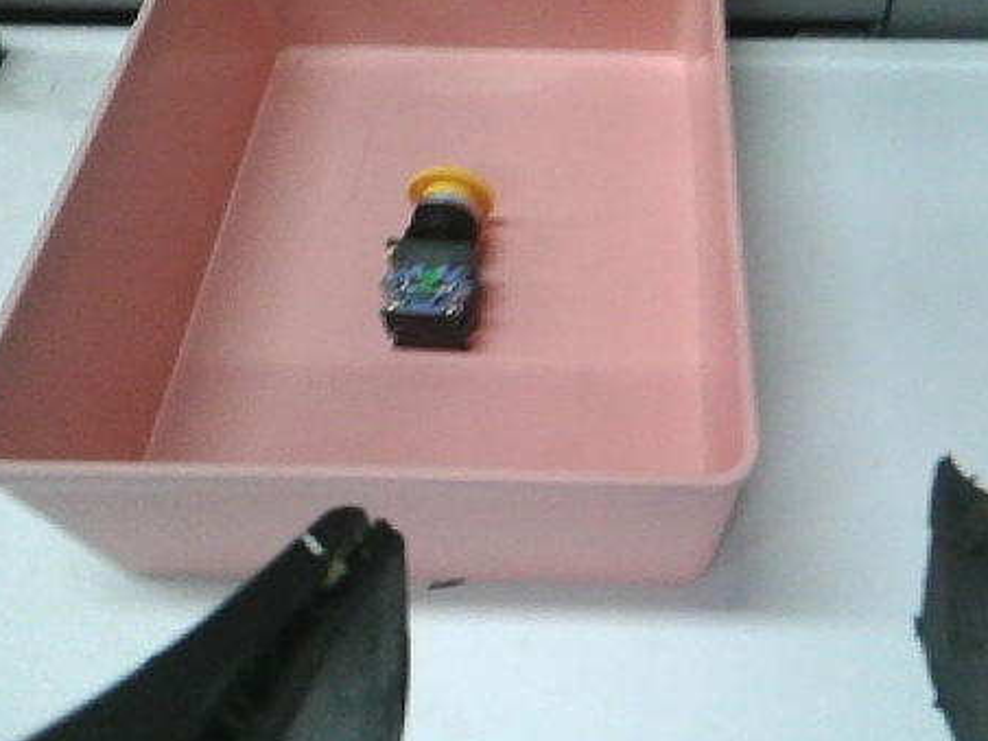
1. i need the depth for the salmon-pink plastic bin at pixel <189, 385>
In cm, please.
44.5 cm
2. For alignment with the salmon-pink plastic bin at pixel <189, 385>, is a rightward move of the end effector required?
Nope
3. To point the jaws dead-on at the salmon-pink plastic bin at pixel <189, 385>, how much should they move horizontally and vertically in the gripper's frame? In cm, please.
Left: 18.9 cm and down: 12.5 cm
